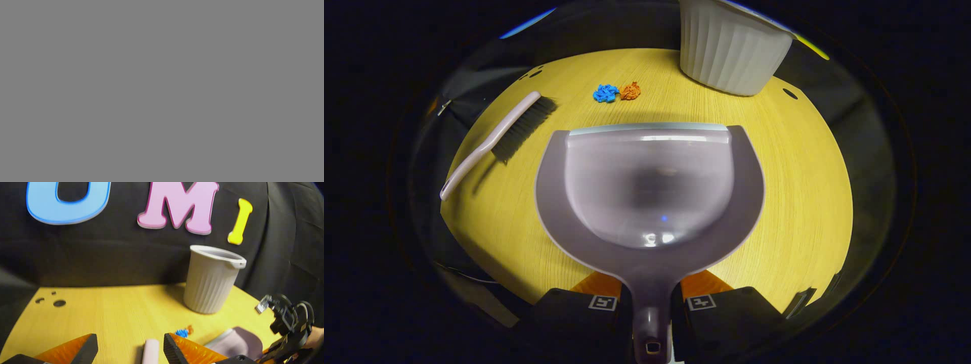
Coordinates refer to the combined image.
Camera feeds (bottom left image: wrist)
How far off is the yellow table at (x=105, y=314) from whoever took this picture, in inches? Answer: 17.6 in
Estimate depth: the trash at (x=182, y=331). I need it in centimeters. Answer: 41.5 cm
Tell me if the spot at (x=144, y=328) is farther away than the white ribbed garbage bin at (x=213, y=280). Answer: no
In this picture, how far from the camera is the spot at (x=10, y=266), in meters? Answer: 0.289 m
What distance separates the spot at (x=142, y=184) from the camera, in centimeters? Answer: 39.7 cm
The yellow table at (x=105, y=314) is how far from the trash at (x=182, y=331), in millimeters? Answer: 273 mm
